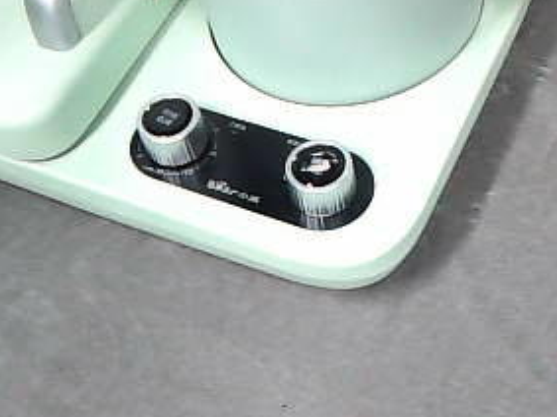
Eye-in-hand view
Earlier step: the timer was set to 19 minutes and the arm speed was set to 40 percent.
> Could you check which is nearer to the camera, the spot at (x=339, y=14) or point (x=487, y=113)?
The spot at (x=339, y=14)
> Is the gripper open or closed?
No gripper can be seen in this photo, so I can't tell whether it is open or closed.
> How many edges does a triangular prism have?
A triangular prism has nine edges.
> distance from camera to point (x=229, y=358)?
~457 mm
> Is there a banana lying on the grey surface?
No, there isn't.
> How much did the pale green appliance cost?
I can't tell its price from the photo.
> From point (x=85, y=191), how far is the spot at (x=339, y=14)?
~160 mm
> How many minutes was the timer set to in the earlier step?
The timer was set to 19 minutes.
> Say the depth of point (x=532, y=345).
~438 mm
